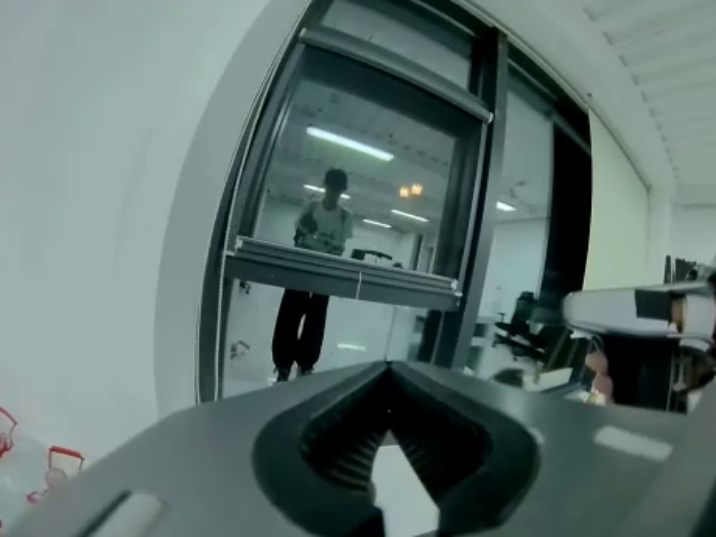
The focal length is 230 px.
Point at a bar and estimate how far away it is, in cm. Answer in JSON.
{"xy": [347, 276], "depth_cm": 68.4}
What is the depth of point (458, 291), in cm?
83.4
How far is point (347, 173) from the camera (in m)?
0.729
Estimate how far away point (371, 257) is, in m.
0.772
